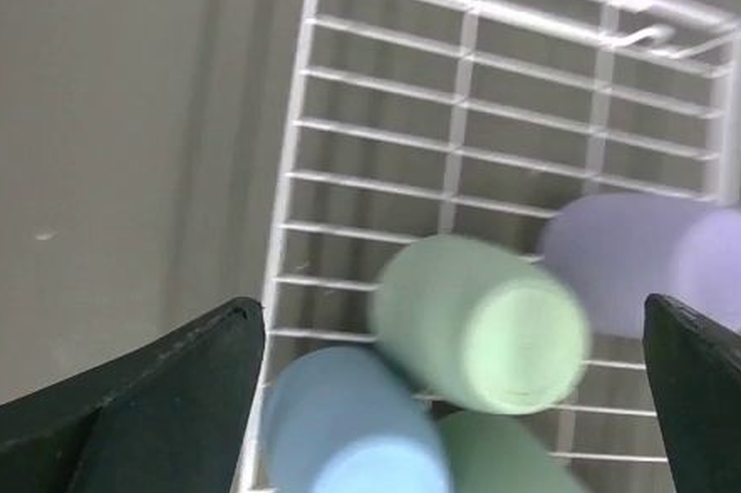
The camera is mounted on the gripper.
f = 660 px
If the robot picked up the blue cup located at column 357, row 468 and carried it to the dish rack located at column 528, row 29, would that object end up farther from the camera or closer to it than where it started?
farther
is the dish rack located at column 528, row 29 farther from the camera than the green cup located at column 476, row 322 or closer? one word please
farther
To reach the blue cup located at column 357, row 468, which way would the dish rack located at column 528, row 29 need to slide across the image, right or left?
left
